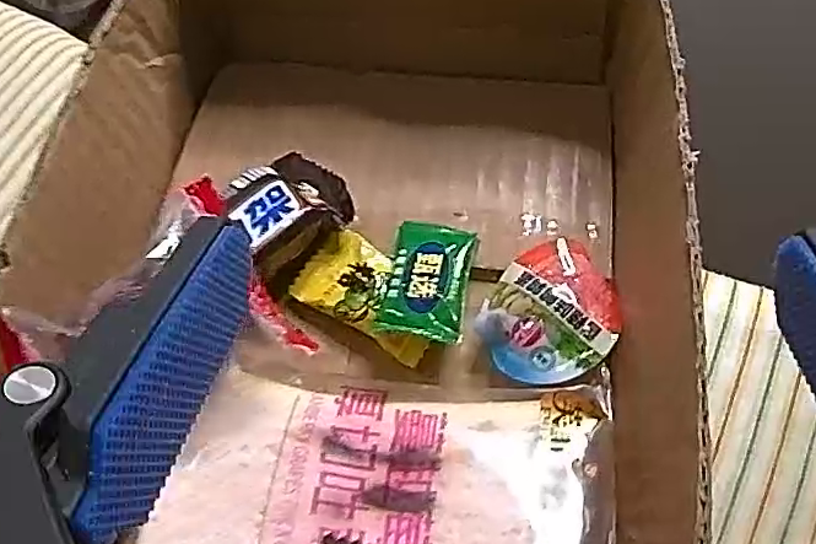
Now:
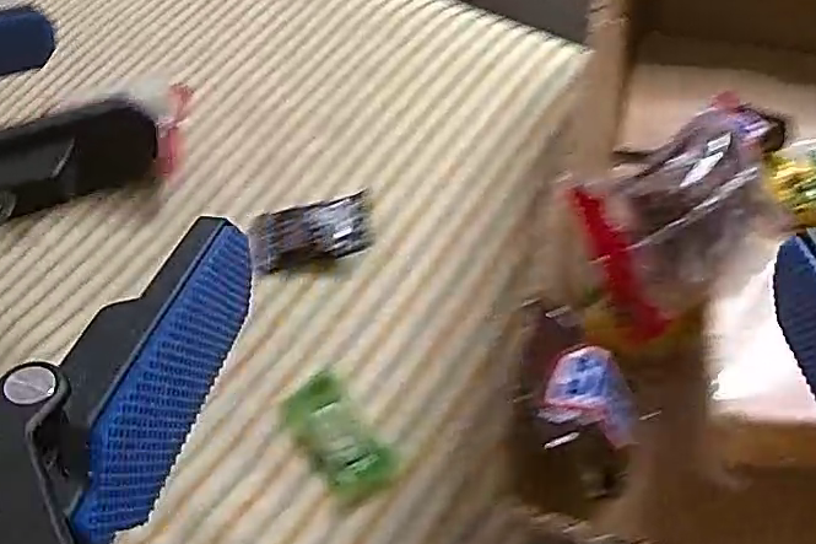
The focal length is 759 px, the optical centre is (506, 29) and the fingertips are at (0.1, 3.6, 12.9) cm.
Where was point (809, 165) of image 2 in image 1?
[384, 249]
